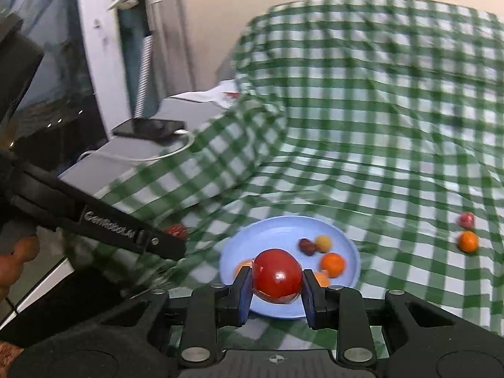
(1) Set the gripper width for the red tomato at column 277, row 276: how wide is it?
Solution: Roughly 2.3 centimeters.
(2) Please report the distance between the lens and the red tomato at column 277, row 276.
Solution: Roughly 12.7 centimeters.
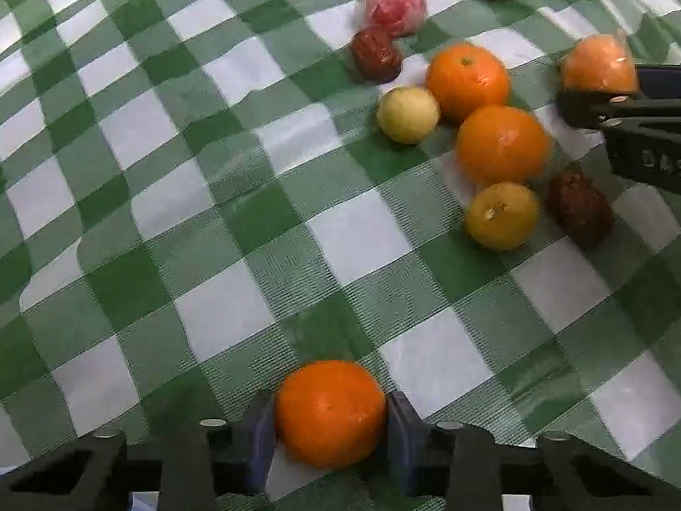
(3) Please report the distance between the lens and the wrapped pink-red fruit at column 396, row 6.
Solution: Roughly 21.2 centimeters.
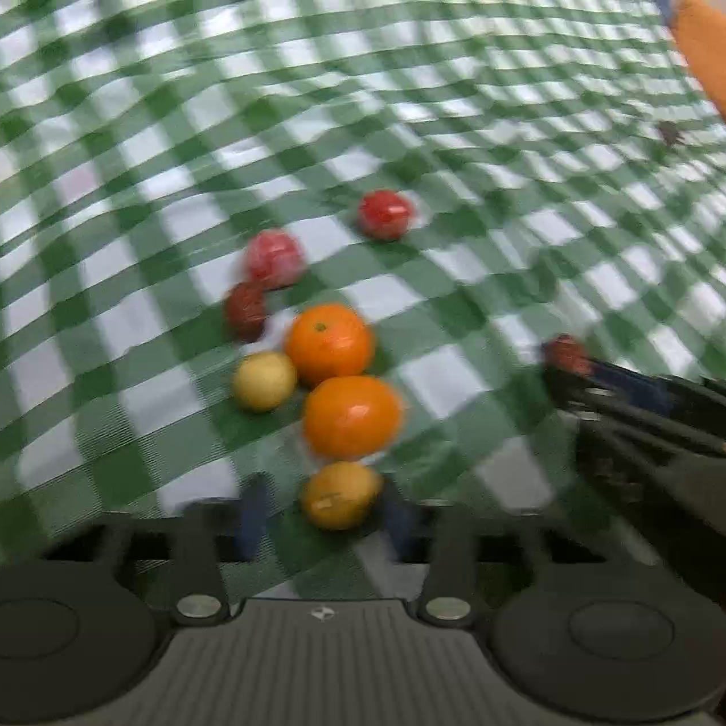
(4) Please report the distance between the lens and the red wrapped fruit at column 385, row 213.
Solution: Roughly 23.1 centimeters.
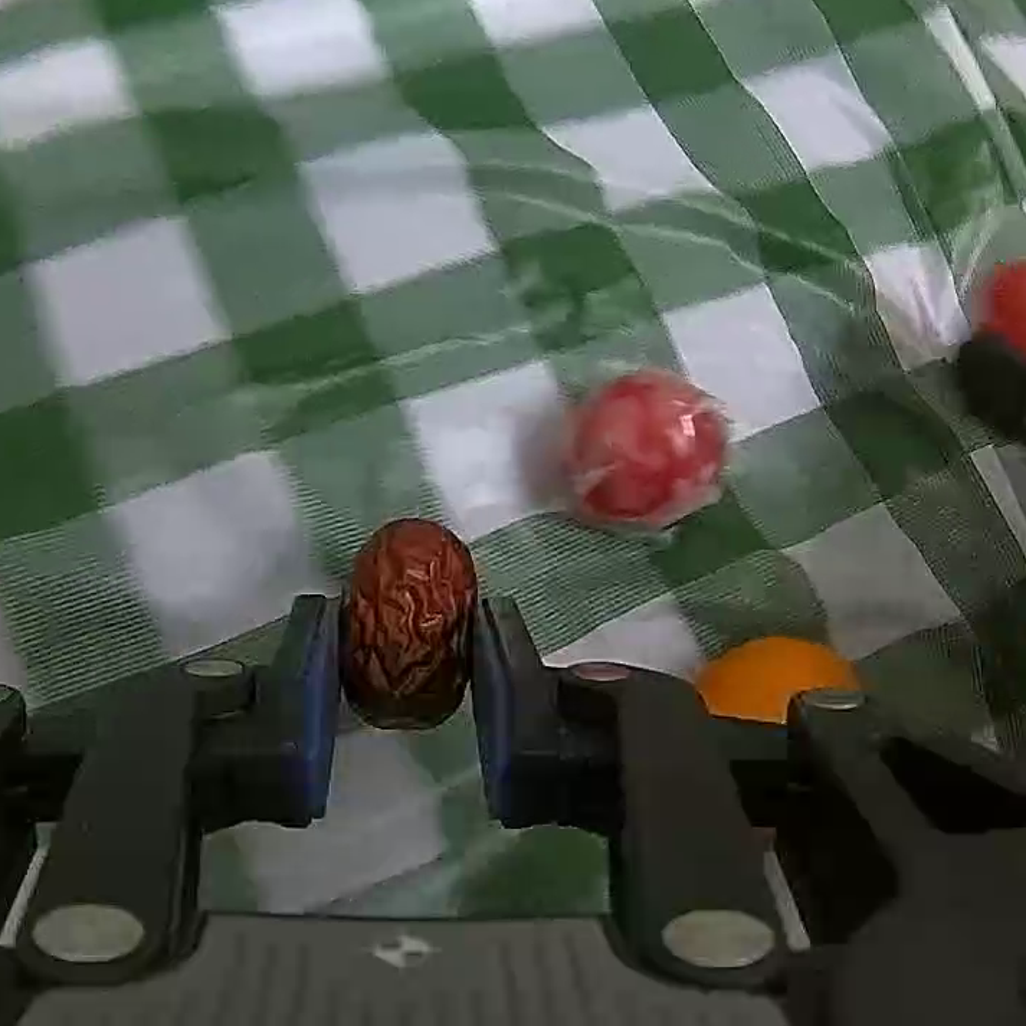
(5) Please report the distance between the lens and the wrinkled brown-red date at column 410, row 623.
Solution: Roughly 13.9 centimeters.
